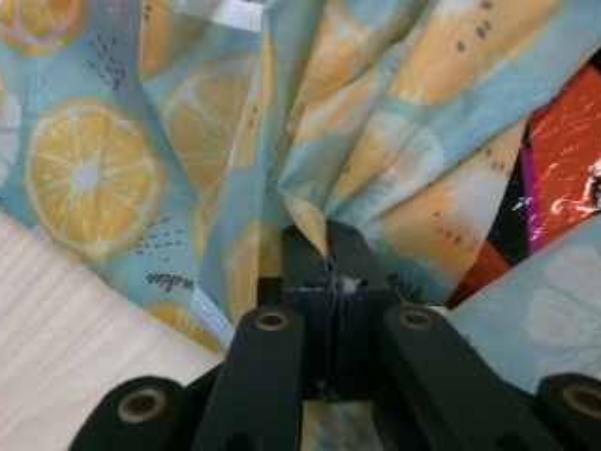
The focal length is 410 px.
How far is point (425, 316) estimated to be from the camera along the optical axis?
75mm

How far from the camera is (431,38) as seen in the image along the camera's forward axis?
3.85 inches

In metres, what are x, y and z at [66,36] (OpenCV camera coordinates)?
(-0.085, -0.069, 0.144)

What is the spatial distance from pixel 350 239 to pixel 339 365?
3.0cm

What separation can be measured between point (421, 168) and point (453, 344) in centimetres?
5.2

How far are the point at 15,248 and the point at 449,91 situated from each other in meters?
0.16

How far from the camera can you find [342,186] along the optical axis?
111mm

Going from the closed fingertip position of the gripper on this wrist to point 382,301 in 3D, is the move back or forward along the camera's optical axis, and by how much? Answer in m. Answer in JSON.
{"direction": "back", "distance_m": 0.034}

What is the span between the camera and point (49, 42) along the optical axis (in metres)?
0.15

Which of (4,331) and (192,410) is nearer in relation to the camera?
(192,410)

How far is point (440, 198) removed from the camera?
0.11 metres

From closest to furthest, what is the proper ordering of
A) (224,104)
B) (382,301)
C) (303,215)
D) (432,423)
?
(432,423) < (382,301) < (303,215) < (224,104)

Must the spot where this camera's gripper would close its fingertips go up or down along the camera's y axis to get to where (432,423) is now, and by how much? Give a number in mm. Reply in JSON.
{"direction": "down", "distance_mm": 19}

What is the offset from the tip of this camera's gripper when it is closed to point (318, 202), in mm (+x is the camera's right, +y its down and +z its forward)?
(-1, -14, -1)

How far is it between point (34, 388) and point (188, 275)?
0.236 feet

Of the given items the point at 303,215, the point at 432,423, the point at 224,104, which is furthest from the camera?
the point at 224,104

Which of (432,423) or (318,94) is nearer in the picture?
(432,423)

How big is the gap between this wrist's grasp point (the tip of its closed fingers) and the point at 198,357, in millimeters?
66

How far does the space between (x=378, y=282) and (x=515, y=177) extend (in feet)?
0.19

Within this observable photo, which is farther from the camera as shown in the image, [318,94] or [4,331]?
[4,331]

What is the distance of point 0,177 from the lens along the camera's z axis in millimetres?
151

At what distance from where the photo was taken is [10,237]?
0.15 meters

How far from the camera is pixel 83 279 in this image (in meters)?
0.15

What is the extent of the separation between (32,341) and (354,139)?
13.8 cm

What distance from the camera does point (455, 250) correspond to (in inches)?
4.52

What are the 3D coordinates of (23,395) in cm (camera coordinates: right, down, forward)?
(-10.2, 6.2, 14.4)

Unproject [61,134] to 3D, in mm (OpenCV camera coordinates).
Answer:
(-88, -33, 146)
